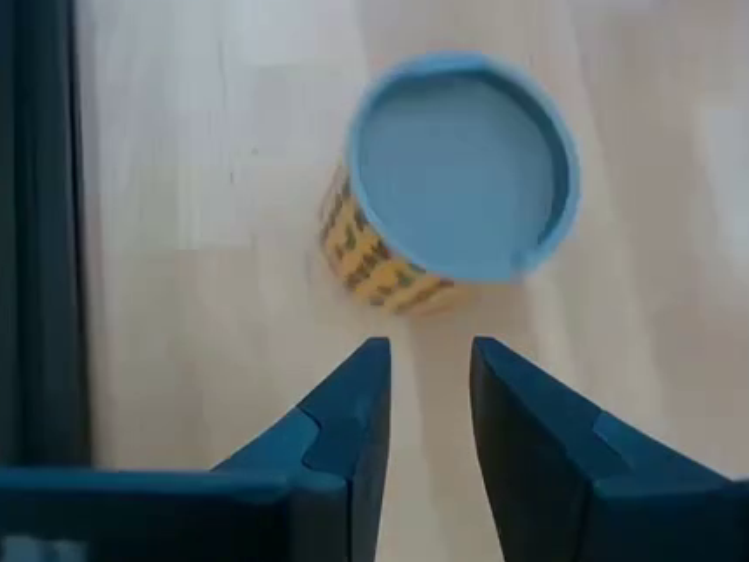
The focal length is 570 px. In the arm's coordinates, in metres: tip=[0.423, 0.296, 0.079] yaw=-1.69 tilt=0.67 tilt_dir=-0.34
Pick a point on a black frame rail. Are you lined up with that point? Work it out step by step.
Black frame rail: at (42, 402)
Going straight down, the gripper lands at: (364, 394)
Offset right in the picture ≈ -0.093 m
Offset up in the picture ≈ -0.004 m
Picture right, in the arm's axes = (cos(yaw), sin(yaw)) = (cos(-1.69), sin(-1.69)) = (-0.119, -0.993)
Picture up, in the arm's axes = (-sin(yaw), cos(yaw)) = (0.993, -0.119)
Move = offset right × picture right + offset up × picture up = -0.093 × (-0.119, -0.993) + (-0.004) × (0.993, -0.119) = (0.007, 0.093) m
New position = tip + move = (0.423, 0.296) + (0.007, 0.093) = (0.430, 0.389) m
Length of the move = √(0.007² + 0.093²) = 0.093 m
Lined up (within 0.02 m)? 0.093 ≥ 0.02, so no
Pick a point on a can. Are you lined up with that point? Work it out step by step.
Can: at (453, 192)
Going straight down, the gripper lands at: (364, 394)
Offset right in the picture ≈ 0.015 m
Offset up in the picture ≈ 0.049 m
Picture right, in the arm's axes = (cos(yaw), sin(yaw)) = (cos(-1.69), sin(-1.69)) = (-0.119, -0.993)
Picture up, in the arm's axes = (-sin(yaw), cos(yaw)) = (0.993, -0.119)
Move = offset right × picture right + offset up × picture up = 0.015 × (-0.119, -0.993) + 0.049 × (0.993, -0.119) = (0.047, -0.021) m
New position = tip + move = (0.423, 0.296) + (0.047, -0.021) = (0.470, 0.275) m
Length of the move = √(0.047² + (-0.021)²) = 0.051 m
Lined up (within 0.02 m)? 0.051 ≥ 0.02, so no
